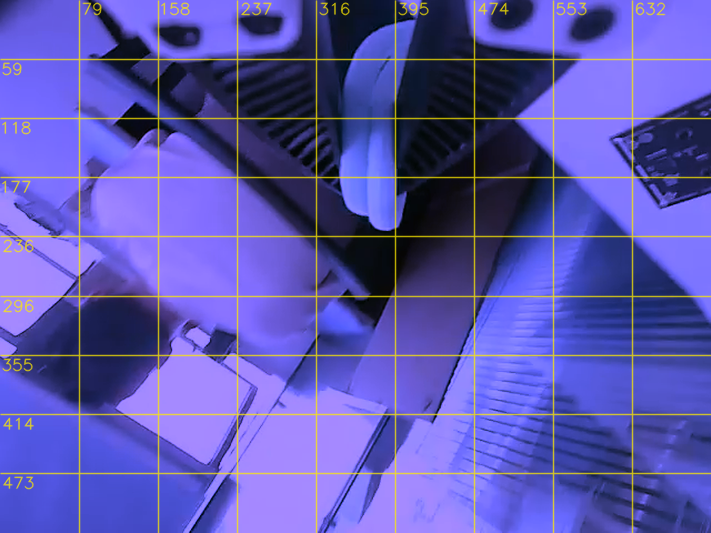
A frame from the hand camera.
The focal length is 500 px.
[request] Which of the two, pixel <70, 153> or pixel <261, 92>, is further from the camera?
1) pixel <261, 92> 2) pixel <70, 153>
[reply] 2
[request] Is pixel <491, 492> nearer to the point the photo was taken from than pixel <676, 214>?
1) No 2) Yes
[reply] 1
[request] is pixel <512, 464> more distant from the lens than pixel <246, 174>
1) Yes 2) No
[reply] 1
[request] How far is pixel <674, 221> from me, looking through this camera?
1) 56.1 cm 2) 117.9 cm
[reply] 1
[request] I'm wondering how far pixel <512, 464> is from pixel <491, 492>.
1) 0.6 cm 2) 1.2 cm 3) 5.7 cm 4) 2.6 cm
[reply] 3
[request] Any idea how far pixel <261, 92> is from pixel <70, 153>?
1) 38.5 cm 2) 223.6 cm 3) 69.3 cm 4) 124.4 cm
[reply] 2
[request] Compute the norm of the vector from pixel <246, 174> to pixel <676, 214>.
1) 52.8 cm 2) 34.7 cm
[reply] 1
